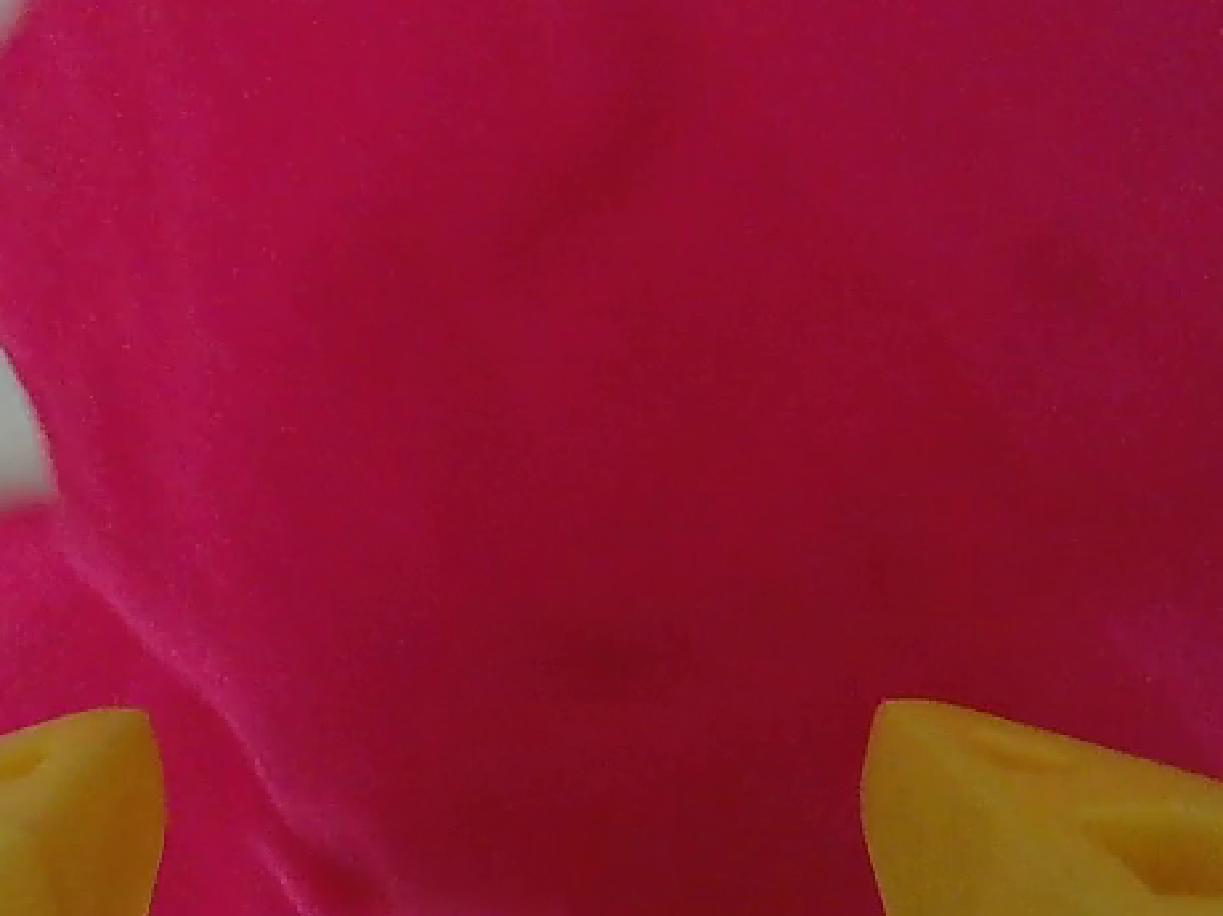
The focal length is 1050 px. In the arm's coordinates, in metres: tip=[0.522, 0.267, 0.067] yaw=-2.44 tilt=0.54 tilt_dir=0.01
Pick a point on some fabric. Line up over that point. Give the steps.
Fabric: pixel (648, 250)
Going straight down, the gripper lands at: (654, 599)
Error right in the image ≈ 0.000 m
Error up in the image ≈ 0.045 m
Image right, in the arm's axes = (cos(yaw), sin(yaw)) = (cos(-2.44), sin(-2.44)) = (-0.764, -0.645)
Image up, in the arm's axes = (-sin(yaw), cos(yaw)) = (0.645, -0.764)
Move = error right * image right + error up * image up = 0.000 * (-0.764, -0.645) + 0.045 * (0.645, -0.764) = (0.029, -0.034) m
New position = tip + move = (0.522, 0.267) + (0.029, -0.034) = (0.551, 0.233) m
Length of the move = sqrt(0.029^2 + (-0.034)^2) = 0.045 m
Lined up already (within 0.02 m)? 0.045 >= 0.02, so no
